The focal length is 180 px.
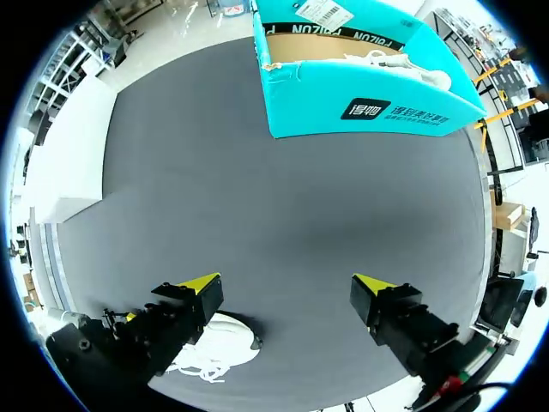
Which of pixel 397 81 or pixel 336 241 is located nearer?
pixel 397 81

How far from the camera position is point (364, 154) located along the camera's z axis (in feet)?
0.884

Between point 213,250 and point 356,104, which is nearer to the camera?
point 356,104

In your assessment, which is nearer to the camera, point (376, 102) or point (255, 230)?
point (376, 102)

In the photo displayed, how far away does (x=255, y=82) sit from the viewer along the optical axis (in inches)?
10.25

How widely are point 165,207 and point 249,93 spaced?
9.41 inches

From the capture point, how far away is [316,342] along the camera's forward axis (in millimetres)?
261

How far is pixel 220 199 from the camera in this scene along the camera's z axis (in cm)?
25.7

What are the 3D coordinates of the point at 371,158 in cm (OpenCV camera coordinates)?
(14.1, -8.9, 27.0)

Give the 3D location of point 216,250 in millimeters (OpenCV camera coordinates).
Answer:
(-108, 59, 256)

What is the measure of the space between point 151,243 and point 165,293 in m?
0.265

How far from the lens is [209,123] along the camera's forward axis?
25.6 centimetres

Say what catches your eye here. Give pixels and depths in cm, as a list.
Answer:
- teal shoebox (360, 103): 17.6 cm
- sneaker (218, 339): 20.6 cm

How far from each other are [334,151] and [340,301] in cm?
24.5

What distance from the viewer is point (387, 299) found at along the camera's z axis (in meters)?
0.065

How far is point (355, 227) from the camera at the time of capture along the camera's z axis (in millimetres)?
267

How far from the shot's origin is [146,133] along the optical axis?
0.248 m

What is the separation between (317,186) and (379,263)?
0.168 metres
